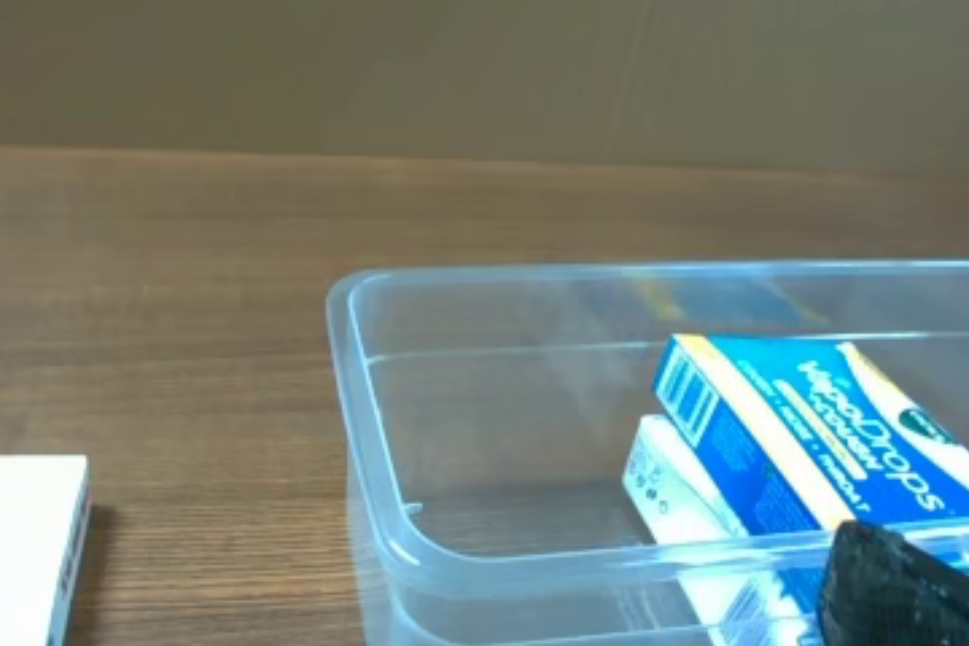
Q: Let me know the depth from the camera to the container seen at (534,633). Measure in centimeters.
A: 21.1 cm
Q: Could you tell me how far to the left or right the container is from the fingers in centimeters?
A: right by 3.1 cm
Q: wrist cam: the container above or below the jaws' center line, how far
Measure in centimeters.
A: down by 10.3 cm
